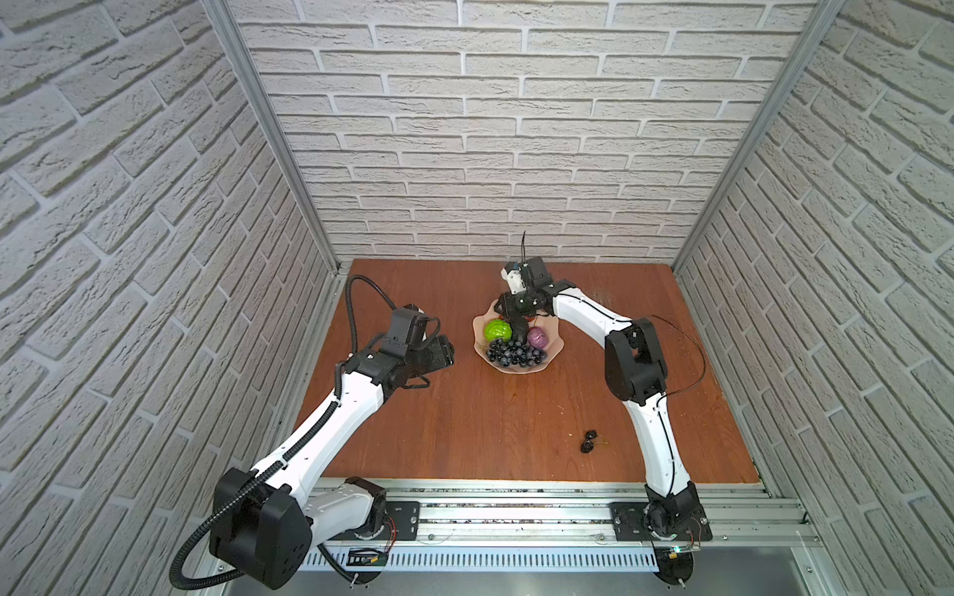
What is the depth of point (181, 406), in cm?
64.4
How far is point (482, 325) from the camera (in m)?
1.025
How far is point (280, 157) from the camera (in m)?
0.939
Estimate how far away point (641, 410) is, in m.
0.631
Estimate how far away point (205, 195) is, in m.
0.692
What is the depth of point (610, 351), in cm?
62.7
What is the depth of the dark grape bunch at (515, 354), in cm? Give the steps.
Real span ≈ 16.2 cm
Opposite edges: (485, 350), (545, 359)
Span in pixels = √((545 - 485)² + (359 - 350)²) = 61 px
Focal length ≈ 360 px
Distance = focal length · real span / span in pixels = 360 · 16.2 / 61 = 95.6 cm
